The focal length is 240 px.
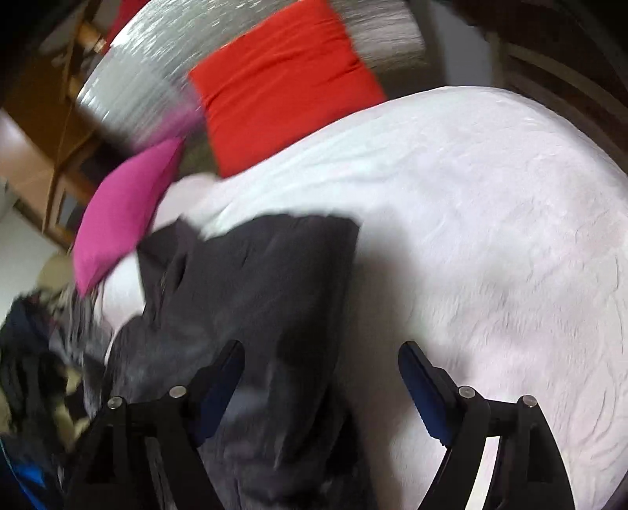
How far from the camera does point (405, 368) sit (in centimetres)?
9.8

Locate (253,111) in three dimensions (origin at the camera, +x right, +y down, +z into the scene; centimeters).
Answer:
(-13.3, -33.9, 39.6)

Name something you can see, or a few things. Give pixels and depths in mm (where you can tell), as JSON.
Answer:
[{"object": "white bedcover", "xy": [490, 235], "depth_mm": 141}, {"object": "jacket", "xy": [255, 282]}]

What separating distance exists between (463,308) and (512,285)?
4.0cm

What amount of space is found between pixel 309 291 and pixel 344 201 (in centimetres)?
11.9

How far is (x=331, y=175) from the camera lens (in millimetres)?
259

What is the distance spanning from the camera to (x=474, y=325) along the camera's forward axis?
12.3 cm

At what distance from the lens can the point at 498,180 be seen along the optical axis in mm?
155

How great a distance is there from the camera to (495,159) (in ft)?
0.54

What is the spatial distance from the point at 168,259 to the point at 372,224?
31.9 cm

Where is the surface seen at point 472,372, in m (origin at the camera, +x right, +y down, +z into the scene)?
(0.089, 0.055, 0.111)

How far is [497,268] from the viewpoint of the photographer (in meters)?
0.13

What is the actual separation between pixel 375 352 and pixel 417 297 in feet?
0.15

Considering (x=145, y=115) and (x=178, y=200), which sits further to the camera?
(x=145, y=115)

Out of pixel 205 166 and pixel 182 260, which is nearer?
pixel 182 260

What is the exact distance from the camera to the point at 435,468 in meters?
0.09

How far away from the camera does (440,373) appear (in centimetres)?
8.0

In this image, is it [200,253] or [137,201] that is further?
[137,201]
